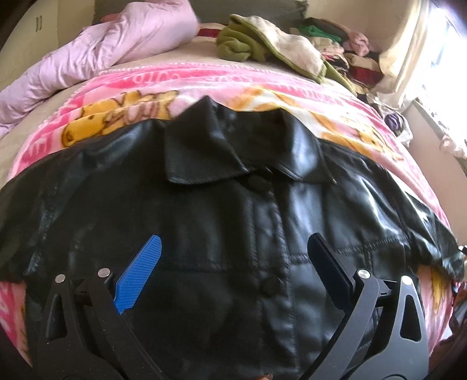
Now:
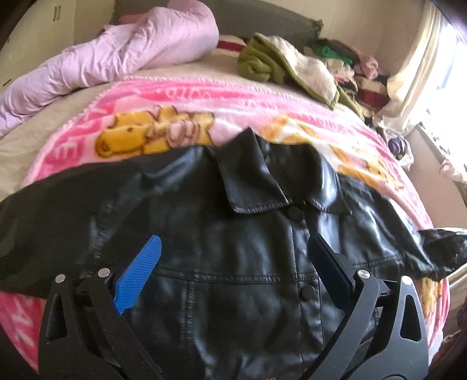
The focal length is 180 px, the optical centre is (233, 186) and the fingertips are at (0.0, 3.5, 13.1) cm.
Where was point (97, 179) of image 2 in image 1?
[51, 164]
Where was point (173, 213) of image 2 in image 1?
[112, 190]
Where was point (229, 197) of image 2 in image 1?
[168, 167]
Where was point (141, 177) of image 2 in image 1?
[83, 156]
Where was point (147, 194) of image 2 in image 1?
[90, 173]
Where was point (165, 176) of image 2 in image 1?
[107, 152]
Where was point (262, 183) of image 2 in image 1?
[213, 149]
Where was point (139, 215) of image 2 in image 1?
[81, 194]
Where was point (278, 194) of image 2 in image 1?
[233, 161]
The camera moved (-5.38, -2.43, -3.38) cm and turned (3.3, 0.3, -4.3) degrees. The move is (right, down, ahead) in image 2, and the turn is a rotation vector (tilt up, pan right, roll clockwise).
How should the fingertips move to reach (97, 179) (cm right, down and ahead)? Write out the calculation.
Match in image 1: (51, 164)
Lens distortion: too large to triangulate
Depth by eye: about 15.8 cm
Right of the camera: about -15.1 cm
Down from the camera: about -0.8 cm
Offset = (right, down, depth) - fingertips = (-15.1, -0.8, 15.8) - (0.0, 3.5, 13.1) = (-15.1, -4.3, 2.7) cm
Between the fingers? no
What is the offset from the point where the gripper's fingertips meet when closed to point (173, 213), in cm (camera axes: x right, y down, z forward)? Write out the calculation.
Match in image 1: (112, 190)
Lens distortion: too large to triangulate
Depth by eye: about 17.3 cm
Right of the camera: about -6.0 cm
Down from the camera: about 2.8 cm
Offset = (right, down, depth) - fingertips = (-6.0, 2.8, 17.3) - (0.0, 3.5, 13.1) = (-6.0, -0.7, 4.2) cm
Between the fingers? no
